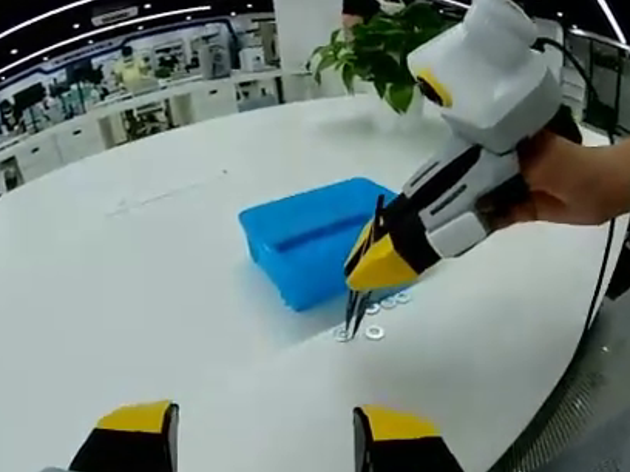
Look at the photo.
**Question:** Judge whether the potted plant at (375,51) lies more than 100 cm away from the camera. (Y/N)
**Answer:** N

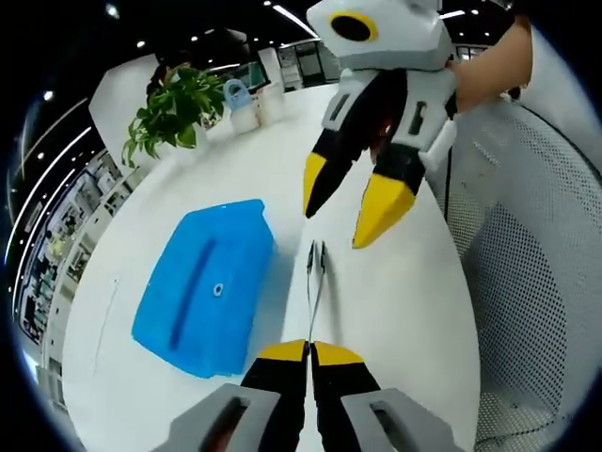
**Question:** Judge whether the point at (200,322) lies more than 8.8 cm away from the camera. (Y/N)
**Answer:** Y

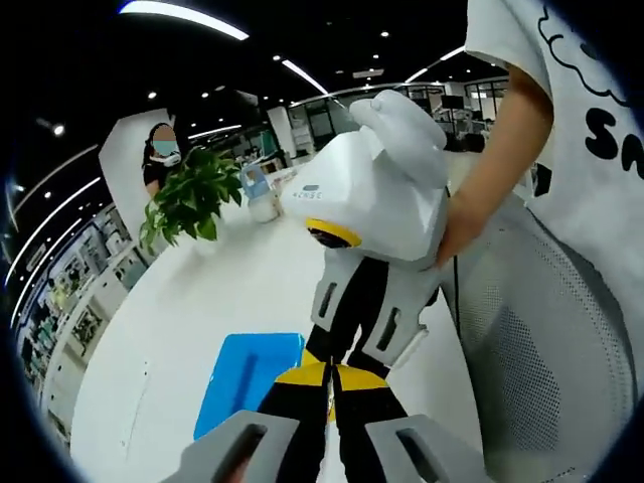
**Question:** Judge whether the point at (468,229) lies more than 8 cm away from the camera. (Y/N)
**Answer:** Y

